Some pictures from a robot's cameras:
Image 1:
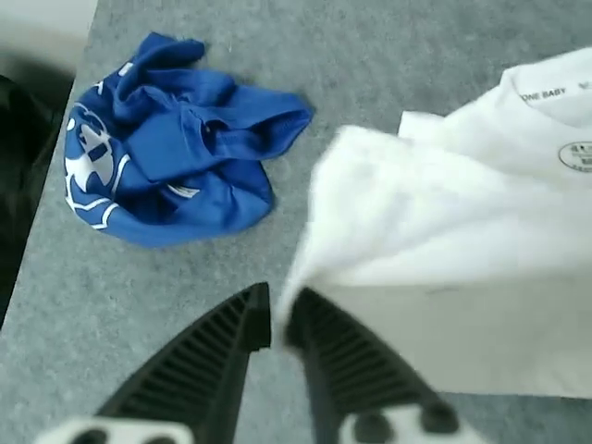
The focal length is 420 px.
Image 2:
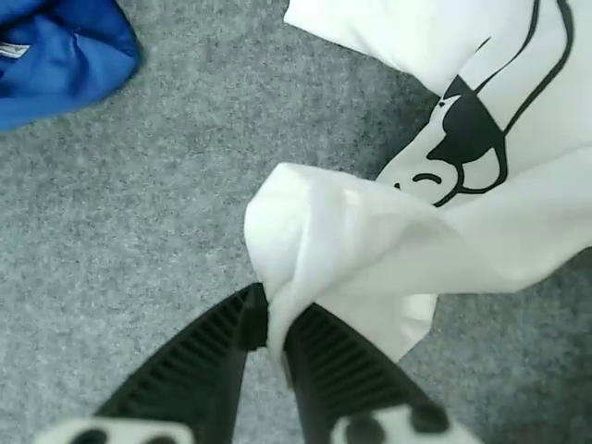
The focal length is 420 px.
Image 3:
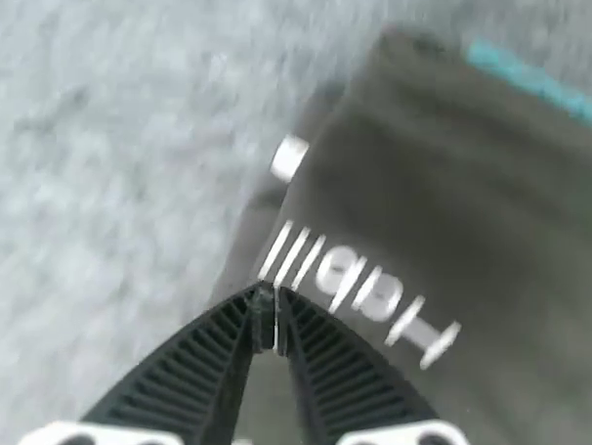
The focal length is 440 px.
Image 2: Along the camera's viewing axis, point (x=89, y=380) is twenty-two centimetres out.
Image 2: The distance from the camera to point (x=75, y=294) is twenty-two centimetres.
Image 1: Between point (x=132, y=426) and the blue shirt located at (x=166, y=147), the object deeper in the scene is the blue shirt located at (x=166, y=147).
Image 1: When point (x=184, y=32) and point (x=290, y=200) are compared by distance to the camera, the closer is point (x=290, y=200).
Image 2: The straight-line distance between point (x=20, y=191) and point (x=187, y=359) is seventeen centimetres.
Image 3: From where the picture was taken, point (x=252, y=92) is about fifteen centimetres away.
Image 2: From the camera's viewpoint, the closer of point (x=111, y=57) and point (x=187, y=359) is point (x=187, y=359).
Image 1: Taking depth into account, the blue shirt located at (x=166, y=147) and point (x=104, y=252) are nine centimetres apart.
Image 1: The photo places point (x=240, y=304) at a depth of twelve centimetres.
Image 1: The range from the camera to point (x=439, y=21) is twenty-eight centimetres.
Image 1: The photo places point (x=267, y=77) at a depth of thirty centimetres.
